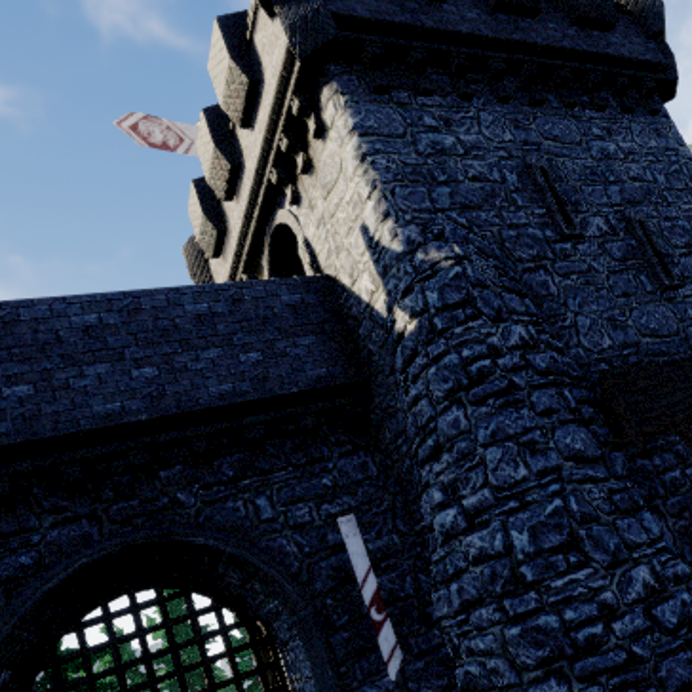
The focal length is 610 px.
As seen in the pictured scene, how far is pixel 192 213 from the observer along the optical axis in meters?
19.3

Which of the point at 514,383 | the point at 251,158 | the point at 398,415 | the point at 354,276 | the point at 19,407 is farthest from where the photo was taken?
the point at 251,158

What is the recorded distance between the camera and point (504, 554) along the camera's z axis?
8.11 meters

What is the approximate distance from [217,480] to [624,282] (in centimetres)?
890

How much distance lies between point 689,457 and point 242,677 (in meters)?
9.88

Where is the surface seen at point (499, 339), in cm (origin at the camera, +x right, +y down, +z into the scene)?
(248, -10, 958)

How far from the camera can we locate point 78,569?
31.3 feet

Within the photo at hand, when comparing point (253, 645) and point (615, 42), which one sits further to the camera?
point (615, 42)

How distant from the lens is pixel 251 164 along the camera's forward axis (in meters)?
15.5

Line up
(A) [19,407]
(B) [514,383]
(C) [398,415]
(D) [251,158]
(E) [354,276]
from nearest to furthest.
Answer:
1. (B) [514,383]
2. (A) [19,407]
3. (C) [398,415]
4. (E) [354,276]
5. (D) [251,158]

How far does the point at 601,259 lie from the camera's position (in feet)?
40.3

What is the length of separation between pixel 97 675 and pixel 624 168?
610 inches

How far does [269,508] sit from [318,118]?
301 inches

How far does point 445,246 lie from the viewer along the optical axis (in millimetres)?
10578

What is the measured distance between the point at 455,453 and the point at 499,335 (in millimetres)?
2018

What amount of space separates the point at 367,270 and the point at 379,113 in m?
2.95

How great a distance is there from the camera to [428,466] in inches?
389

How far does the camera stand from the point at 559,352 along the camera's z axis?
33.5 feet

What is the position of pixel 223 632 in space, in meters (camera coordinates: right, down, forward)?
(-2.51, 5.96, 12.44)

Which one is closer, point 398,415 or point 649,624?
point 649,624

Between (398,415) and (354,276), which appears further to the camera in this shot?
(354,276)

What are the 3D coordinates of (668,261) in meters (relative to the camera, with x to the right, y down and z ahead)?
(7.07, -1.85, 12.84)

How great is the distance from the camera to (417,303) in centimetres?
1029
